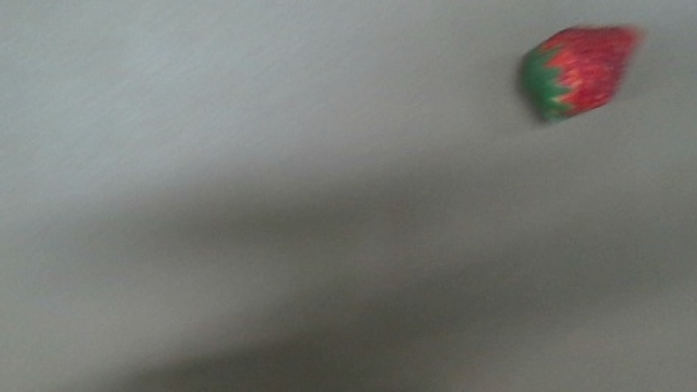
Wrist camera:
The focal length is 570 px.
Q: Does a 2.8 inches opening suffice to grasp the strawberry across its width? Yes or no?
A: Yes
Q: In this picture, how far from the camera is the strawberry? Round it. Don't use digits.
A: Eight inches
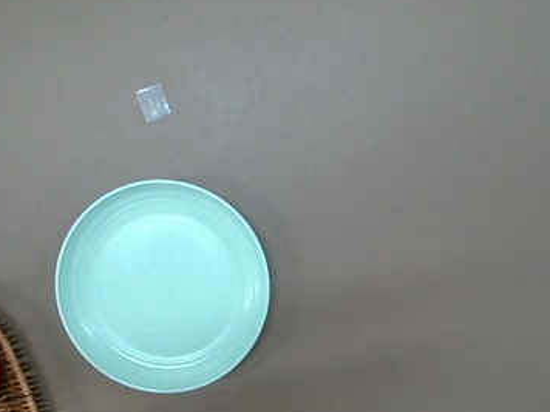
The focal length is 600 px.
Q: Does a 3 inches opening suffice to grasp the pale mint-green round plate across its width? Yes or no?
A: No
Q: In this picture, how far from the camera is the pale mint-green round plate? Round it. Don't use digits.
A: Twenty-two inches
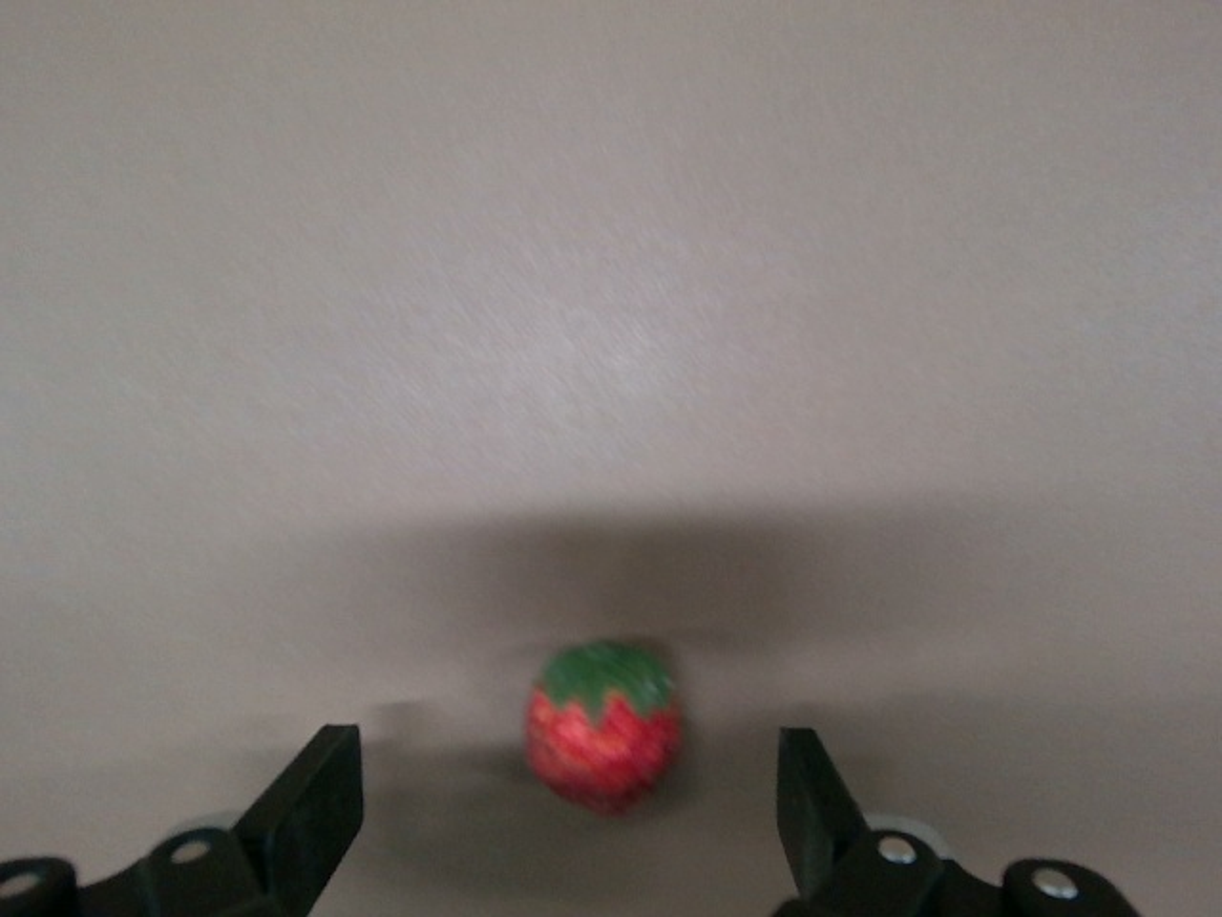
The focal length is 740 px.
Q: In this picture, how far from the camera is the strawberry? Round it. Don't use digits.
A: Six inches
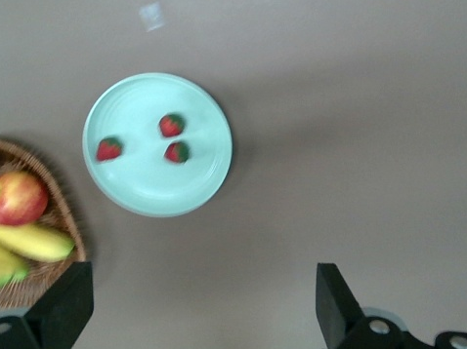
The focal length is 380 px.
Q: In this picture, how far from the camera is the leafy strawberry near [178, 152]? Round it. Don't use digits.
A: Twenty inches
